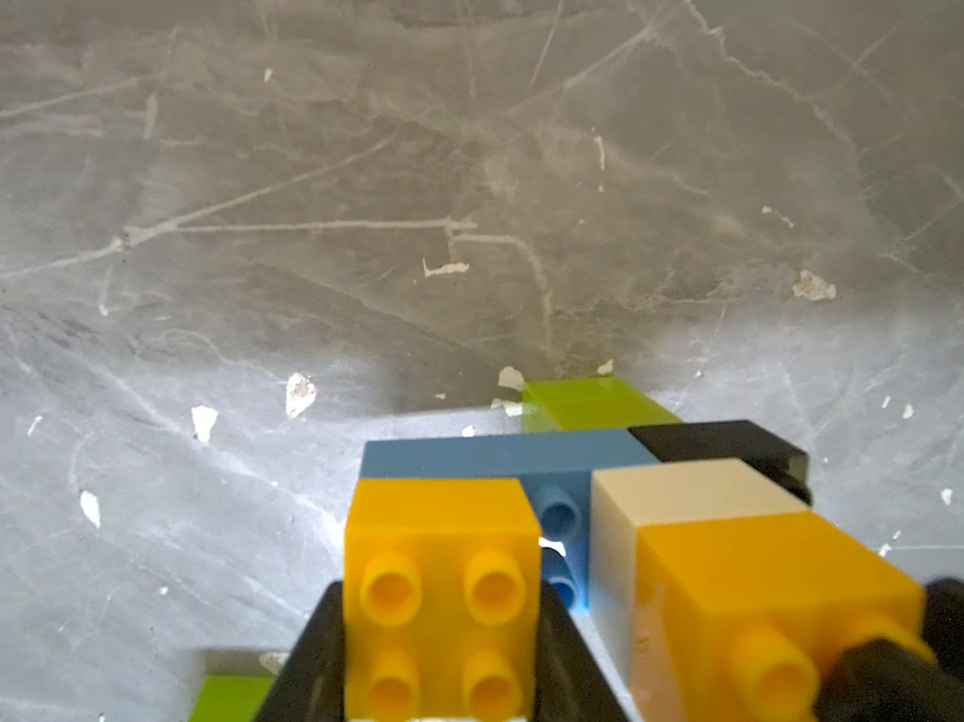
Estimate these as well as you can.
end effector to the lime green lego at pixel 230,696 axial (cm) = 3
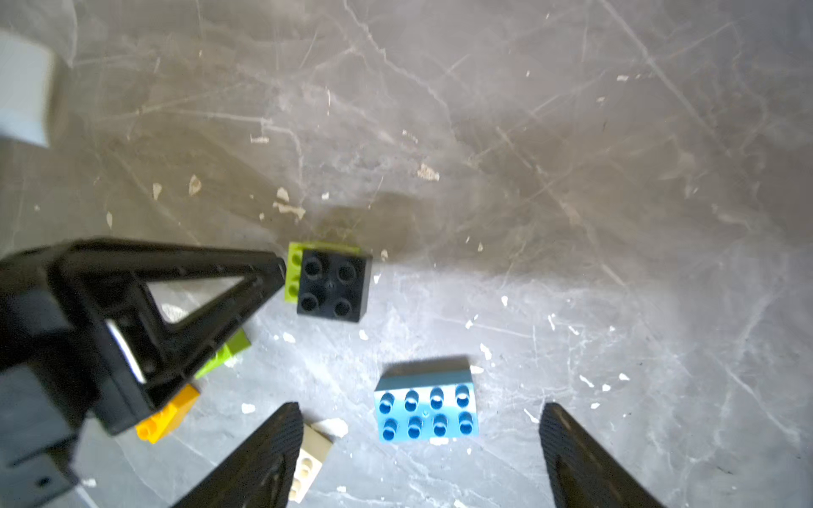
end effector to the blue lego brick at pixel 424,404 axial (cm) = 6
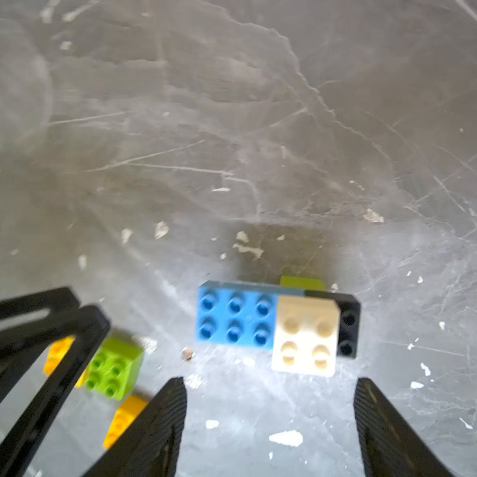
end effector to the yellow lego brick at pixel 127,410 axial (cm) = 7
